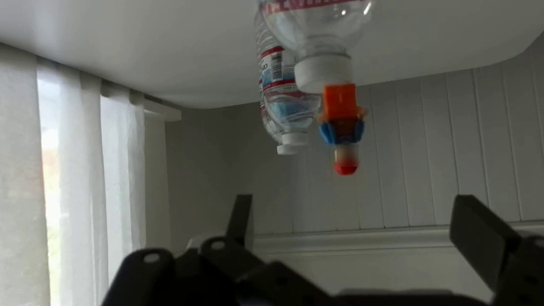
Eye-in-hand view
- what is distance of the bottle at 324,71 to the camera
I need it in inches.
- Roughly 6.8 in.
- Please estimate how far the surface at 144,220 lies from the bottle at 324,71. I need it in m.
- I get 0.760 m.
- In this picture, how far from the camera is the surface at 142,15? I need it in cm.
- Roughly 50.2 cm from the viewpoint.
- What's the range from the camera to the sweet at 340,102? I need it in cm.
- Its depth is about 17.6 cm.
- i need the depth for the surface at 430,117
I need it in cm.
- The surface at 430,117 sits about 114.1 cm away.
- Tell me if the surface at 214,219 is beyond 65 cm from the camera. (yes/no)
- Yes
